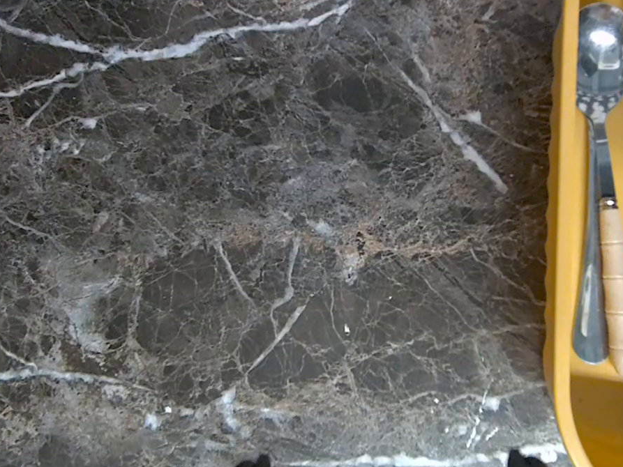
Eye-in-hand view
what is distance between the spot at pixel <127, 415> and the spot at pixel <282, 442>
Report lengths in cm.
around 8.7 cm

what is distance between the spot at pixel <62, 151> and the spot at pixel <137, 446>
Report lengths in cm.
around 16.2 cm

what is distance between the spot at pixel <396, 300> and the spot at pixel <599, 426>
Report lengths in cm.
around 11.2 cm

I'd like the distance from the camera to the spot at pixel <137, 446>. Report lengths in cm.
around 27.3 cm

How far back from the lens is the spot at pixel <396, 300> (cm)?
around 24.5 cm

From where the camera sits, does the spot at pixel <127, 415> lie nearer than the spot at pixel <599, 426>? Reply YES or NO.
NO

So how far away from us is the spot at pixel <256, 223> in this picture (cm)?
around 26.6 cm

